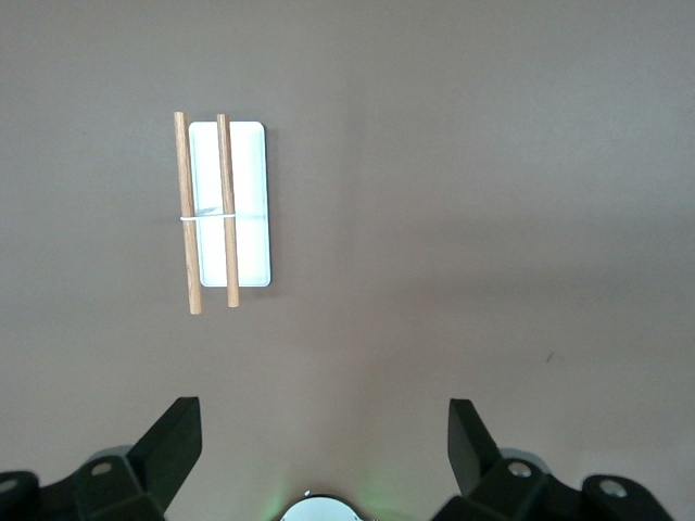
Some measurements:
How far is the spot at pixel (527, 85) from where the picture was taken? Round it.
59 centimeters
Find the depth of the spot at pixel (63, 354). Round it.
67 centimeters
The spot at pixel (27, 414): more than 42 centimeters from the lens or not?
Yes
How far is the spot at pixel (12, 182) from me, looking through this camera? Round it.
62 centimeters
